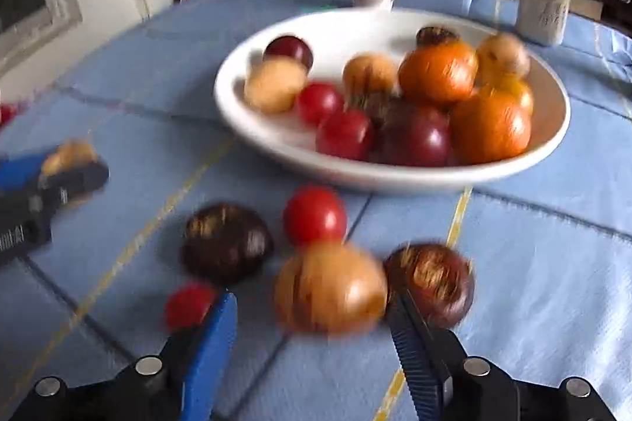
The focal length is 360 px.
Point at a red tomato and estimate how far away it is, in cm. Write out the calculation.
Location: (314, 215)
Edge pixels: (283, 219), (344, 211)
Apparent size = sqrt((344 - 283)^2 + (219 - 211)^2) = 62 px
True size ≈ 2.8 cm
Depth = focal length * true size / apparent size = 360 * 2.8 / 62 = 16.3 cm
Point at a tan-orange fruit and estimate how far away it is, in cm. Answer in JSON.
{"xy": [437, 75], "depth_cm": 18.7}
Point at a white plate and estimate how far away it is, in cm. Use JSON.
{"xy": [337, 35], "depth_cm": 31.9}
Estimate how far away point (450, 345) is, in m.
0.081
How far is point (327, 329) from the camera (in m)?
0.119
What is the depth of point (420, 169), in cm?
17.0
